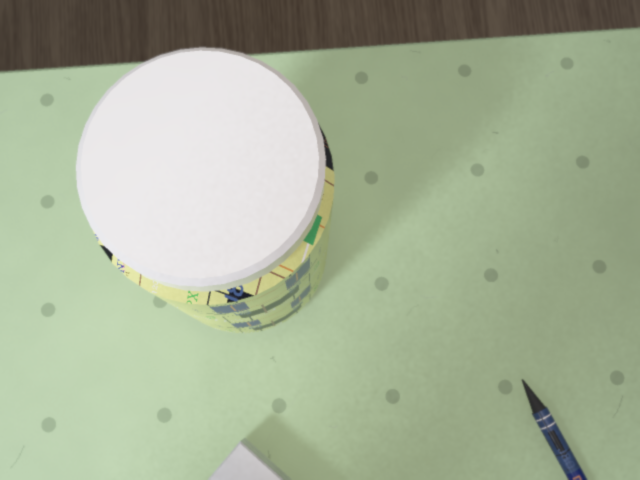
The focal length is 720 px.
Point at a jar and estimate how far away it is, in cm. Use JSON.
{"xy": [210, 187], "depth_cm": 20.4}
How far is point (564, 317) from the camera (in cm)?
34.3
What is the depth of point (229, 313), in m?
0.246
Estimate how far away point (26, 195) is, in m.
0.352
